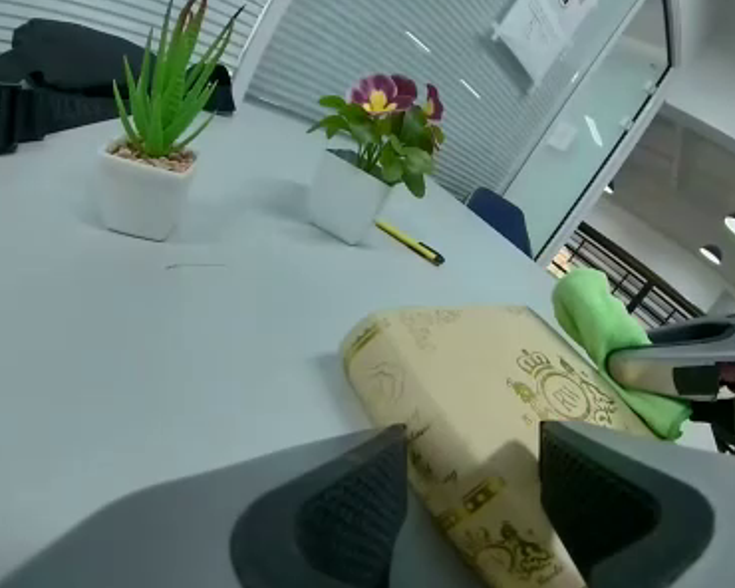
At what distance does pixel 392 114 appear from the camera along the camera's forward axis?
0.698 ft

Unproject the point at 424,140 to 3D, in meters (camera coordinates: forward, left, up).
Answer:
(0.227, -0.041, 0.127)

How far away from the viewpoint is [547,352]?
0.524 ft

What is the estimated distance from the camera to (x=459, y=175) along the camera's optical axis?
103.1 centimetres

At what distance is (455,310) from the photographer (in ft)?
0.522

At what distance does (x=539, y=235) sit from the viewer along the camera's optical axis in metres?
1.763

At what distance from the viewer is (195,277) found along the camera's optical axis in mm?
167

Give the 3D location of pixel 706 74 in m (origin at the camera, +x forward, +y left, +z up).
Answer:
(0.902, -2.251, 1.636)

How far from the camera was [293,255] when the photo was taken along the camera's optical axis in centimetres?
22.7

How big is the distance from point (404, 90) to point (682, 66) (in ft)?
8.549

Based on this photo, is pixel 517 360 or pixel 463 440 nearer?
pixel 463 440

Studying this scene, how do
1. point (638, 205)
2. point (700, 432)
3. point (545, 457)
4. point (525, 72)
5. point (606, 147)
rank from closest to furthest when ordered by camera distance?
1. point (545, 457)
2. point (700, 432)
3. point (525, 72)
4. point (606, 147)
5. point (638, 205)

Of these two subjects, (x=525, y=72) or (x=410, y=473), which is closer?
(x=410, y=473)

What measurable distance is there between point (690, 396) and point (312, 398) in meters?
0.214

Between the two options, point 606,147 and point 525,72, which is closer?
point 525,72

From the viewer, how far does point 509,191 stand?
121.4 centimetres

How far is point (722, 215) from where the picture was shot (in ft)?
5.676

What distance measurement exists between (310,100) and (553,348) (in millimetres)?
755

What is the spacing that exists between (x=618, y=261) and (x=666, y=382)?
2251 mm

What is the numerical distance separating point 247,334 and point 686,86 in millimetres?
2830

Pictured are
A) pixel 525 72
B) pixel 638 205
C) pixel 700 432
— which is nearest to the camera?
pixel 700 432

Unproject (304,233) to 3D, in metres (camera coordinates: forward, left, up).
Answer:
(0.260, 0.054, 0.051)

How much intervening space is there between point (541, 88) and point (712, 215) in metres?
3.306
